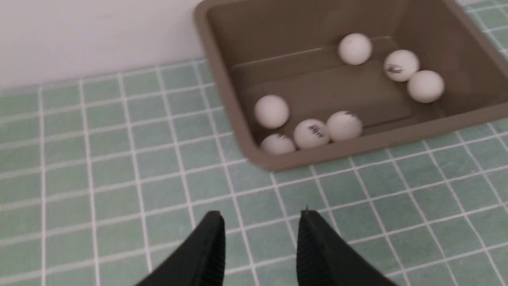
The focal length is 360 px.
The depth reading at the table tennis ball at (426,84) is 43.5 centimeters.
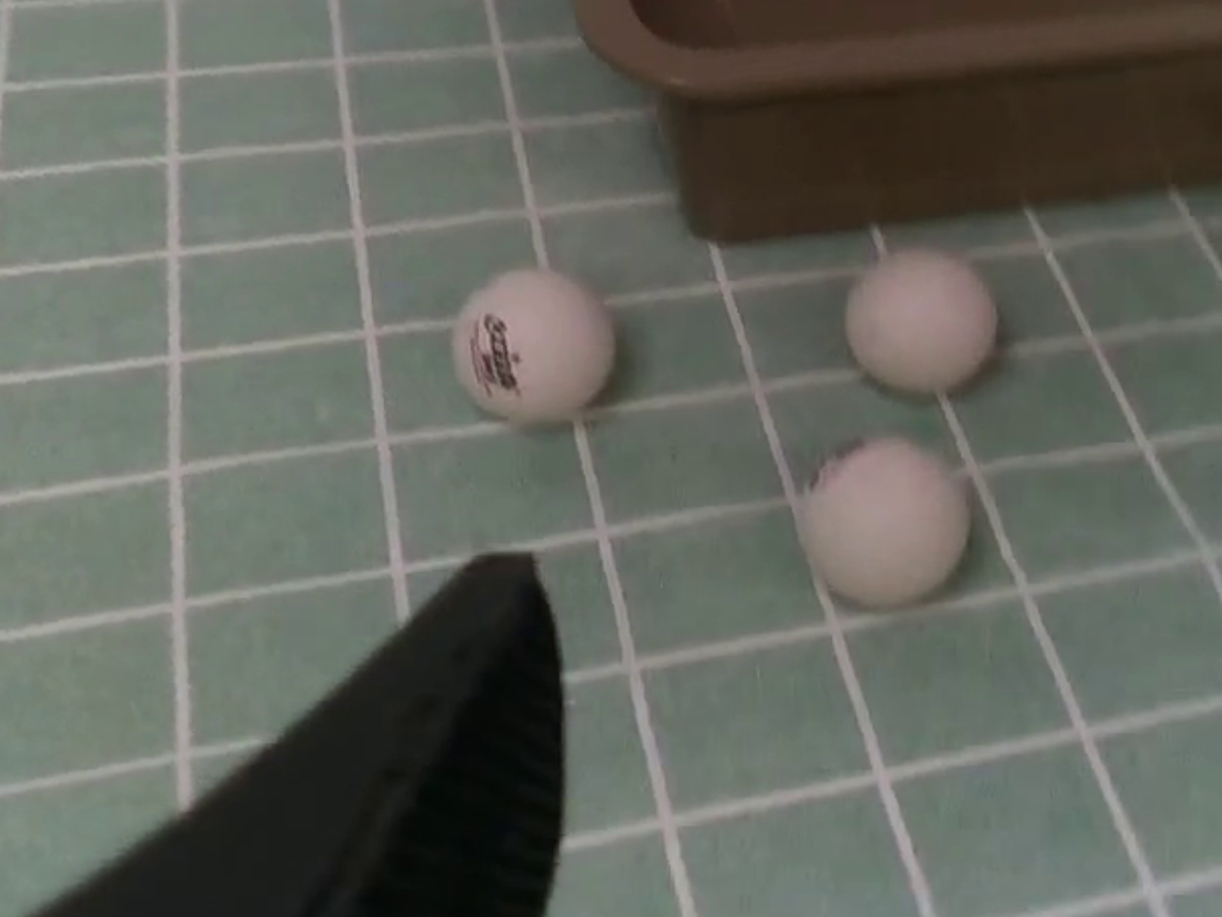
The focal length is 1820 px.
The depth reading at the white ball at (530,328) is 44.0 centimeters.
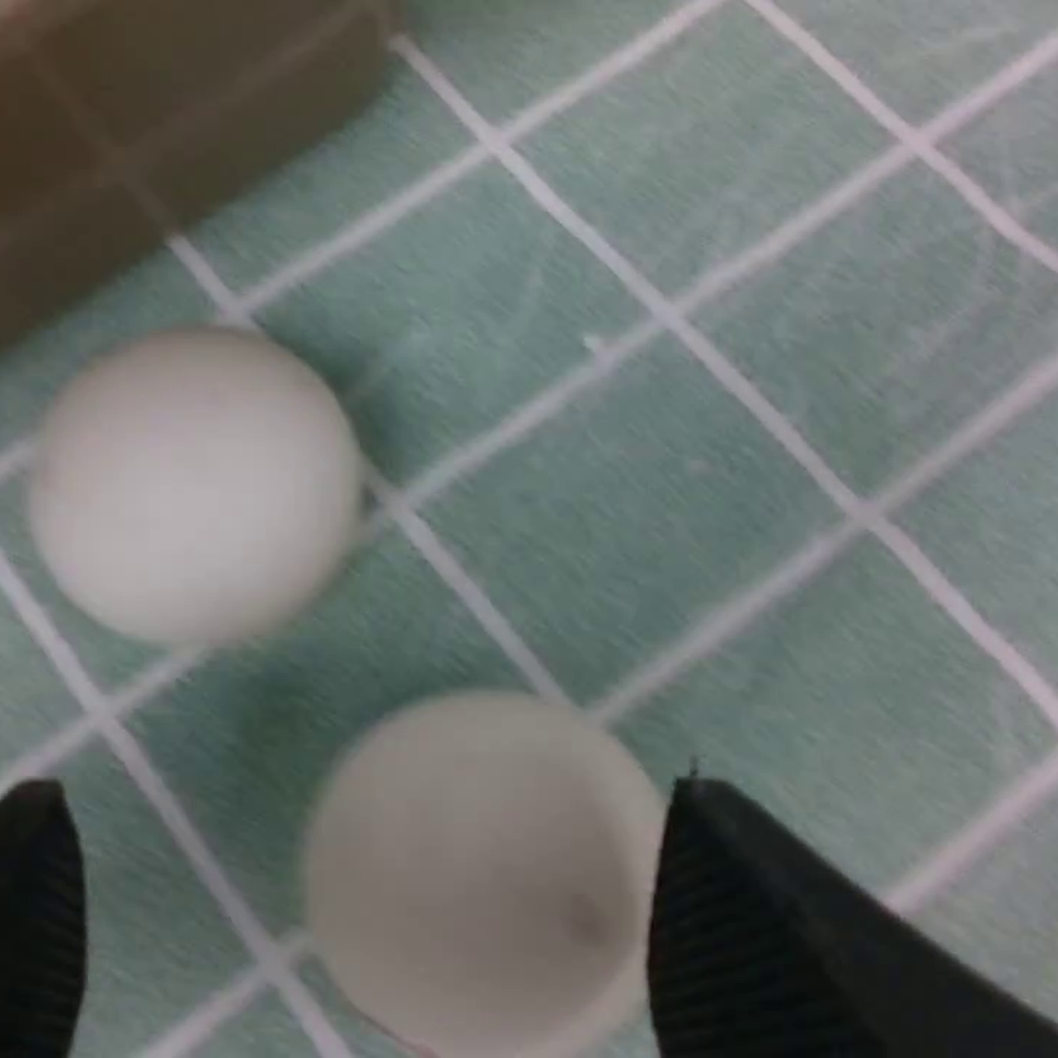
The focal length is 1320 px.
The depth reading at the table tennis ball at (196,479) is 14.9 centimeters.
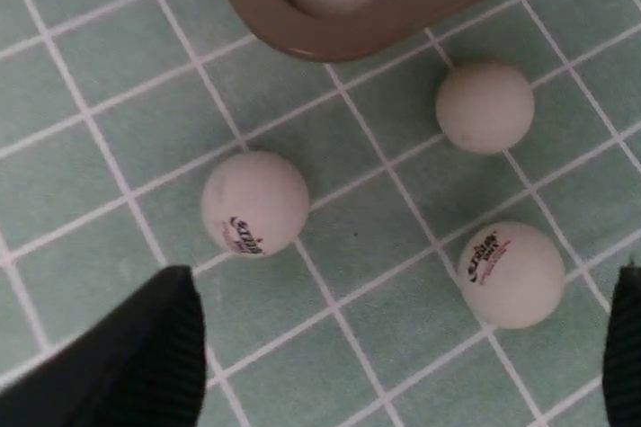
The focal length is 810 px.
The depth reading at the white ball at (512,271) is 29.3 centimeters.
